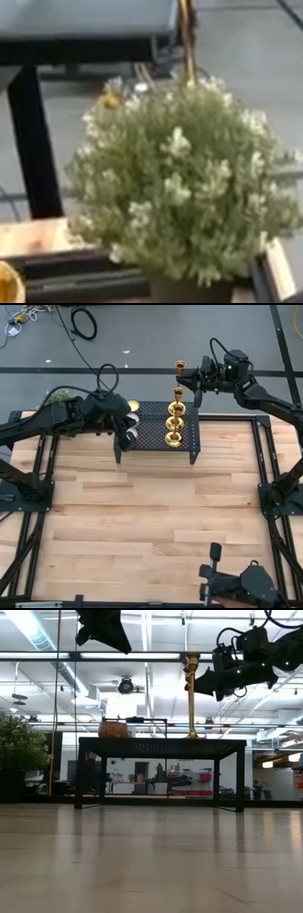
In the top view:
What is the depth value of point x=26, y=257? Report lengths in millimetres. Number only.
729
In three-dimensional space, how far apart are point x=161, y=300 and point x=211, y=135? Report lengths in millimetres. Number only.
161
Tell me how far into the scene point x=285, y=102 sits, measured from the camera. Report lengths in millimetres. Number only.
3781
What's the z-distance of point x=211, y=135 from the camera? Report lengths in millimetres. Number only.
530
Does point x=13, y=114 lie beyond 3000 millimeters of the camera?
No
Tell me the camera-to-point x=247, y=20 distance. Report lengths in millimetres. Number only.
5669
